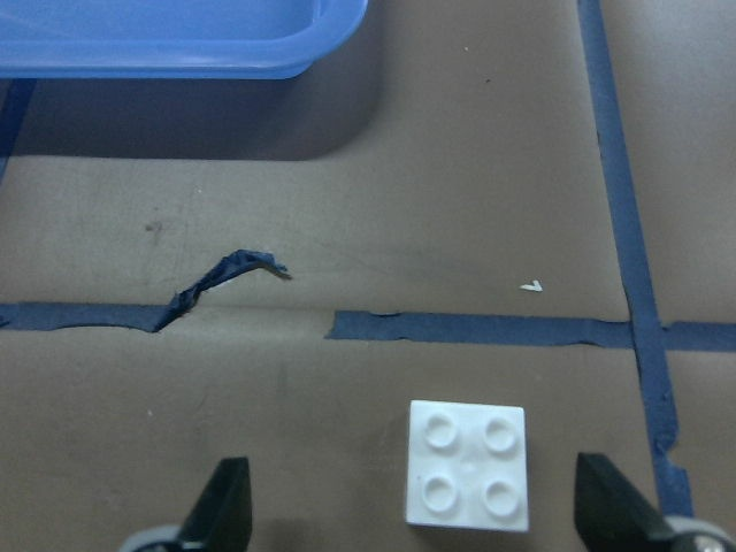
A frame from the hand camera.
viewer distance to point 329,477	15.9 centimeters.
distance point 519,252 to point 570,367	4.3 centimeters.
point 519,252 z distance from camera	18.7 centimeters.
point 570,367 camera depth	17.1 centimeters.
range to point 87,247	19.0 centimeters.
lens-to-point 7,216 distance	19.5 centimeters.
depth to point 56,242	19.0 centimeters.
